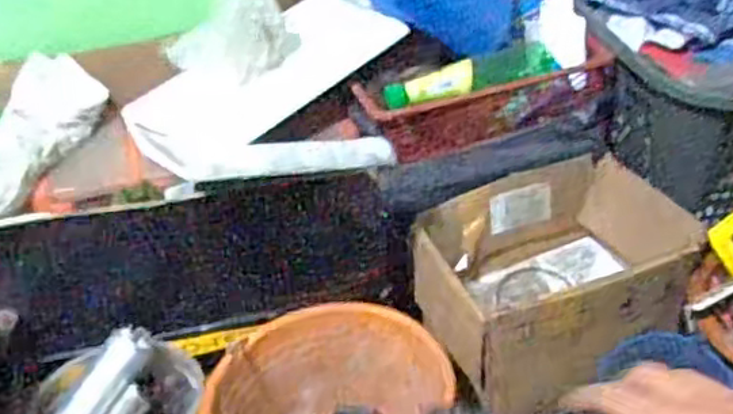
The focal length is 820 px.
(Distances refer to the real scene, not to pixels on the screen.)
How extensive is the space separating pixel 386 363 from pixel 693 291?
0.374 meters

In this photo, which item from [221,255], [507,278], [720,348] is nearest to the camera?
[720,348]

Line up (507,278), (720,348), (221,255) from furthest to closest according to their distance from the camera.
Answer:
(507,278) → (221,255) → (720,348)

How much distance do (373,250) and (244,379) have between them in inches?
8.12

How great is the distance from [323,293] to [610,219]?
1.278 feet

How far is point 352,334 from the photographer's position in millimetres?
947

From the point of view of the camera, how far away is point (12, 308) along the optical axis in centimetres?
86.6

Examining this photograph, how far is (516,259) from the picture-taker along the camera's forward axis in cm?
107.1

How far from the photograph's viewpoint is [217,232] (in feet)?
3.105

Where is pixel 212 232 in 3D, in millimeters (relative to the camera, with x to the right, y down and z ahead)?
(-171, 30, 944)

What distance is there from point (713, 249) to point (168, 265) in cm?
63.1

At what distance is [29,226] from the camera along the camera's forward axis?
2.867ft

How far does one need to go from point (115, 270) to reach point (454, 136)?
44.7 centimetres

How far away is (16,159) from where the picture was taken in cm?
97.4

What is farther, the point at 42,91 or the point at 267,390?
the point at 42,91

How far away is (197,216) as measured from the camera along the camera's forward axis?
3.077ft

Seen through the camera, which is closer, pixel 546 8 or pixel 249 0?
pixel 249 0

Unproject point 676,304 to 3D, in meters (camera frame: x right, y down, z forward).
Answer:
(0.362, 0.114, 0.920)

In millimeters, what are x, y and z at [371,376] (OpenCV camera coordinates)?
(8, 197, 949)

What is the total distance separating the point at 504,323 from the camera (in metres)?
0.872

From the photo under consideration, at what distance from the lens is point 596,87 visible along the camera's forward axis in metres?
1.066

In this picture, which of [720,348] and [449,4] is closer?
[720,348]

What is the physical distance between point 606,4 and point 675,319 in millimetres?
508
